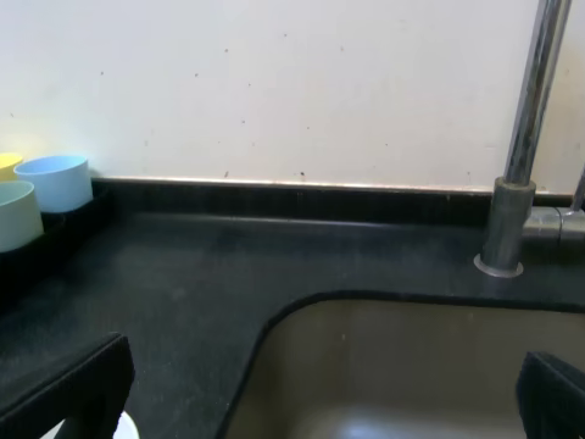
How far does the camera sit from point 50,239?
44.0 centimetres

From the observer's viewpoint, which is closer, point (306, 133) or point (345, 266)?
point (345, 266)

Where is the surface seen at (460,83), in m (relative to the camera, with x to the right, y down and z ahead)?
(0.182, -0.147, 0.419)

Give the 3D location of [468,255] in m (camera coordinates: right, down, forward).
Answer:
(0.190, 0.039, 0.416)

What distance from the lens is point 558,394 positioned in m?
0.078

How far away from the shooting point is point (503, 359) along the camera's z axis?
0.357 metres

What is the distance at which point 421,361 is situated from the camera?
368 millimetres

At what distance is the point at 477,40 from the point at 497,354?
12.34 inches

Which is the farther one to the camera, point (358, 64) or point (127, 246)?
point (127, 246)

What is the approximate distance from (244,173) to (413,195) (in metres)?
0.213

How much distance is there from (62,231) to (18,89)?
212 millimetres

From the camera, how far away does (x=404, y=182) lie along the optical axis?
47.8 cm

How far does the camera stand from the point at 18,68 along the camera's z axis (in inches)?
20.36

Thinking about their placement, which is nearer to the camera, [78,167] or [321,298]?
[321,298]

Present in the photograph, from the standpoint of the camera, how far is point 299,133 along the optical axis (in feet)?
1.573

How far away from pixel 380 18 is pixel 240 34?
0.153 metres

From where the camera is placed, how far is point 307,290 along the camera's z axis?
0.386 m
